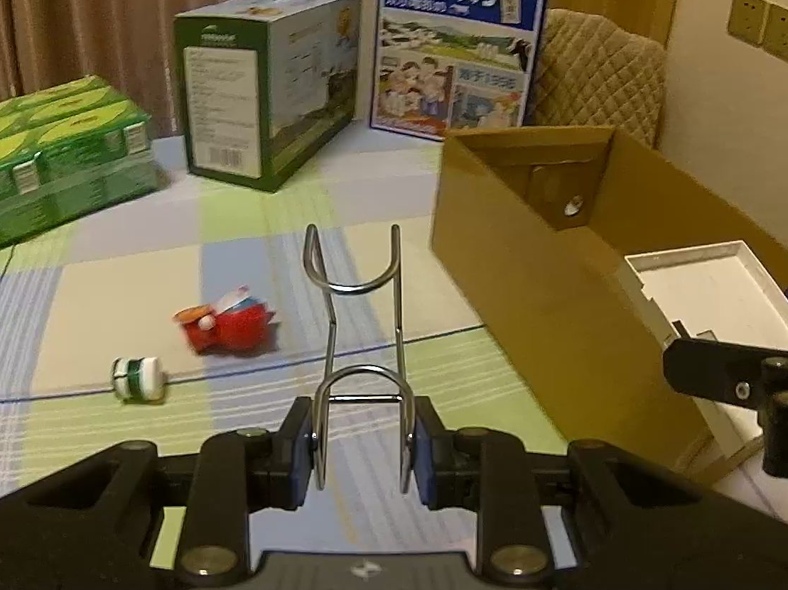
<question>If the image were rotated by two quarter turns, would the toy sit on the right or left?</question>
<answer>right</answer>
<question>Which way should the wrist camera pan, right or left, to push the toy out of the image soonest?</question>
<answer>right</answer>
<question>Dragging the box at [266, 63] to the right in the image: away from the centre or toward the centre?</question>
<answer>toward the centre</answer>
